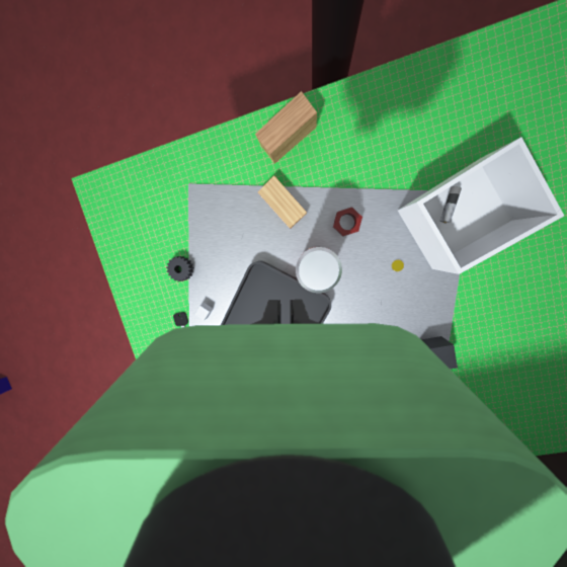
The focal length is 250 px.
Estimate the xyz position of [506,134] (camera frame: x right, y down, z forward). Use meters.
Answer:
(0.321, -0.215, 0.364)

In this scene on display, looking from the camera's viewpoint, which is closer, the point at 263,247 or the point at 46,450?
the point at 263,247

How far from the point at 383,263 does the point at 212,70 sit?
49.68 inches

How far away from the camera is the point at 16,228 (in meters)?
1.350

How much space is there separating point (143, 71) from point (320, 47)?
1098 mm

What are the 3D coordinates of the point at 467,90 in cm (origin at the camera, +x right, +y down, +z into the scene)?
(26.2, -27.5, 36.1)

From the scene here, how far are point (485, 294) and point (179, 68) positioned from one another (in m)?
1.464

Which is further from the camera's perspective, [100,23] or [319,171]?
[100,23]

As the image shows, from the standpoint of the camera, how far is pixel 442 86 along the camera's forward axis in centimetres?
36.4

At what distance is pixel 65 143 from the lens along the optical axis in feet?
4.107

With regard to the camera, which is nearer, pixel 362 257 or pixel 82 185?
pixel 362 257

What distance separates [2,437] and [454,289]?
251.9 centimetres

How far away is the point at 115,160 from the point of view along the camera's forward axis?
123.7 cm

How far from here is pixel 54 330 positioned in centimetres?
141.8

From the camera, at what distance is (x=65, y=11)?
1160 millimetres

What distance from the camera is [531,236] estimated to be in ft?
1.246

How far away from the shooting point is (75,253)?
1334 mm
